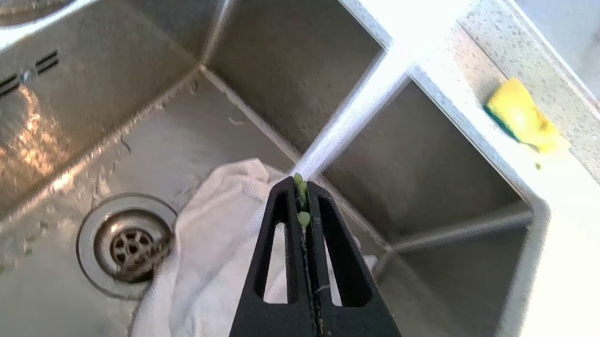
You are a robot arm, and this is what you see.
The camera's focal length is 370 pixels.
1. Tell me how wide the yellow sponge at column 520, row 116 is. No need to be exact. Tell me briefly.
Width-wise, the yellow sponge at column 520, row 116 comes in at 4cm.
2. Give me the depth of the white rag at column 207, row 253. No need to be exact. Tell me briefly.
In this image, the depth of the white rag at column 207, row 253 is roughly 46cm.
